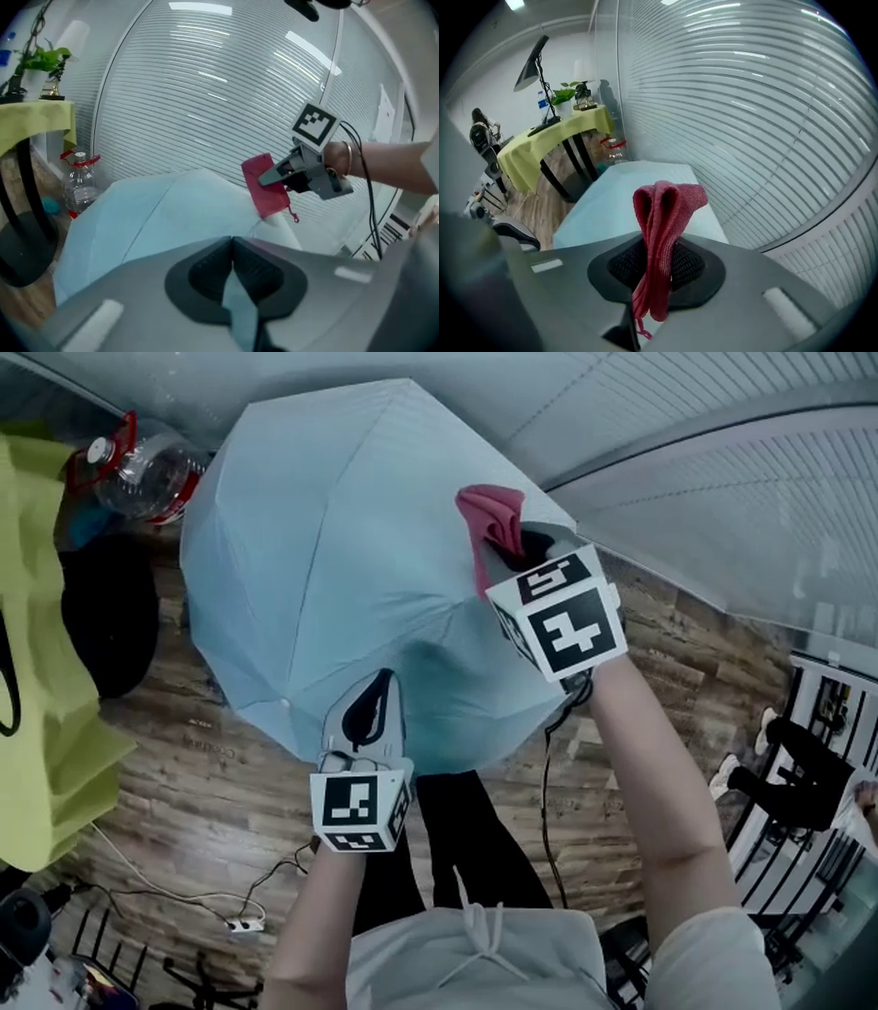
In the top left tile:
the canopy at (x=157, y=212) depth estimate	233 millimeters.
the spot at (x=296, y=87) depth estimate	398 millimeters.
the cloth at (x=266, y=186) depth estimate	242 millimeters.
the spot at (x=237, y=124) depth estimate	487 millimeters.
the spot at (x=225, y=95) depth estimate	445 millimeters.
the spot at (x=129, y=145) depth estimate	533 millimeters.
